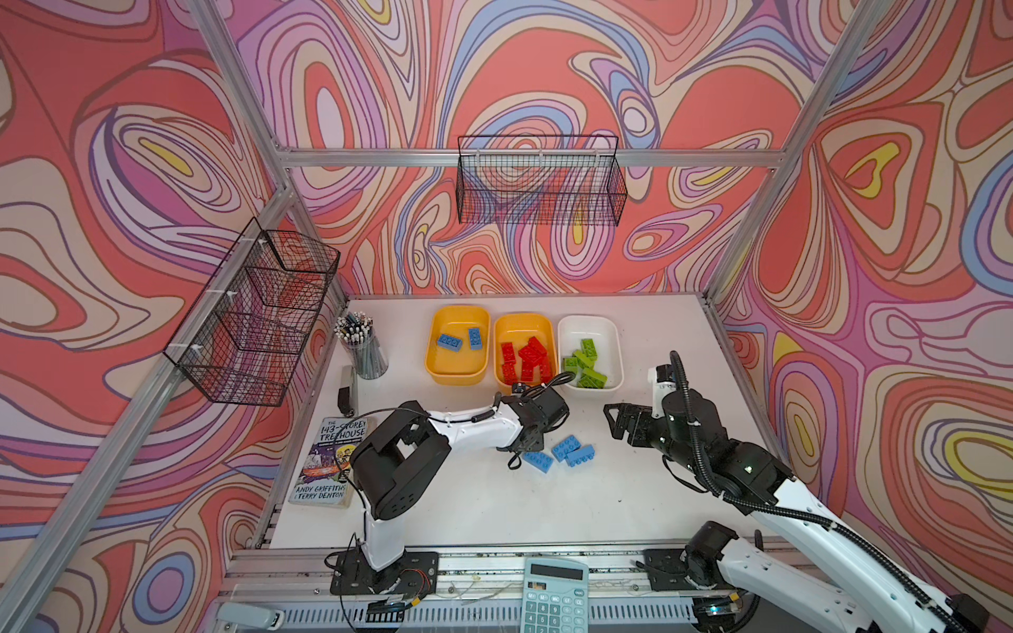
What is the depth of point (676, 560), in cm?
75.8
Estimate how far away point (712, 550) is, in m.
0.644
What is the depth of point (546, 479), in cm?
87.6
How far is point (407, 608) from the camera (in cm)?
70.7
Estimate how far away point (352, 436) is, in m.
0.905
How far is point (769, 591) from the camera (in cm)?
56.5
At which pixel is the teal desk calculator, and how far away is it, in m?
(555, 590), 0.709 m
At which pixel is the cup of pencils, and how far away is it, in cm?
(355, 331), 91.5 cm
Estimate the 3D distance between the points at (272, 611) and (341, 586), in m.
0.110
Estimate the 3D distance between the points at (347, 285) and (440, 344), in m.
0.403
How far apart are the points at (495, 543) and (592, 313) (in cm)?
71.7
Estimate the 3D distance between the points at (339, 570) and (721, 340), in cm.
114.6
